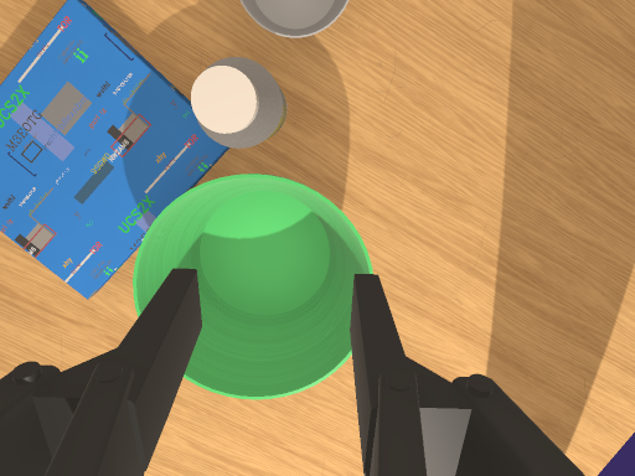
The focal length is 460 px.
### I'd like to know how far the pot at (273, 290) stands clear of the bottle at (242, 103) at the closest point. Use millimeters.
16

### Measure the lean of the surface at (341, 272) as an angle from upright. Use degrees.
17

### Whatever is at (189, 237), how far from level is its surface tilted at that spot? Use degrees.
72

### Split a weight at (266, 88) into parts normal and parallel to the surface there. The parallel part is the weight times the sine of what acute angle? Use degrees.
69

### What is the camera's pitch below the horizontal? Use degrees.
75

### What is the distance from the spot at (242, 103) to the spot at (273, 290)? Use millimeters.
215

